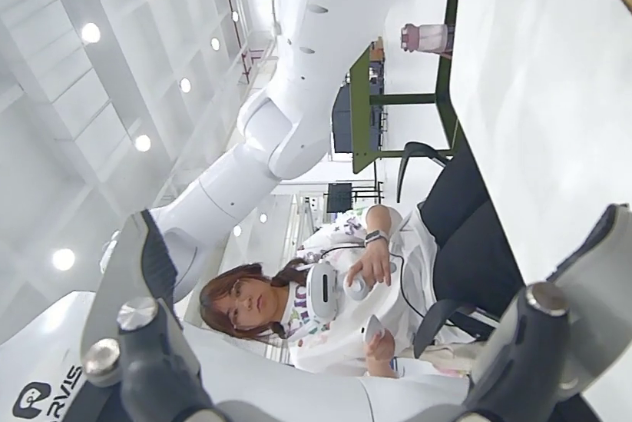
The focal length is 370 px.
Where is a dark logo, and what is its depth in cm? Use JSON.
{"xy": [37, 390], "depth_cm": 29.8}
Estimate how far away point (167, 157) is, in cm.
536.3
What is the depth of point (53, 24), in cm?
392.4
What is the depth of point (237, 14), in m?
6.518
